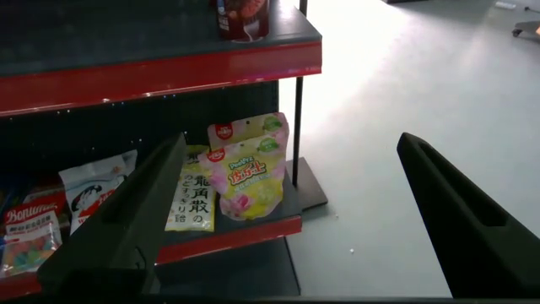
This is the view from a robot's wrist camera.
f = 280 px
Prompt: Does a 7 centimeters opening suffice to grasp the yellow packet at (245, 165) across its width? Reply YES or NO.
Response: NO

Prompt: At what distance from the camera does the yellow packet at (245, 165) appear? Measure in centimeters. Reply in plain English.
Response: The z-distance from the camera to the yellow packet at (245, 165) is 58.3 centimeters.

